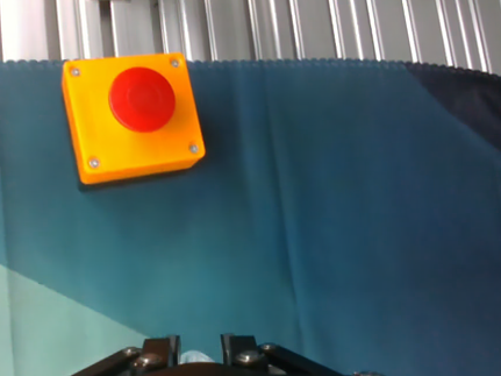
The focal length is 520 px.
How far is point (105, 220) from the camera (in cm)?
37.4
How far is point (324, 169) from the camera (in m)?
0.43
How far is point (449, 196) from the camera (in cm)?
46.6
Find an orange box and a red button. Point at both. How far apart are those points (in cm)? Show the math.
Orange box: at (137, 139), depth: about 32.5 cm
Red button: at (142, 93), depth: about 30.8 cm
Gap in the image plane: about 2.5 cm
Depth gap = 32.5 - 30.8 = 1.7 cm
Total distance = sqrt(gap in the image plane^2 + depth gap^2) = sqrt(2.5^2 + 1.7^2) = 3.0 cm
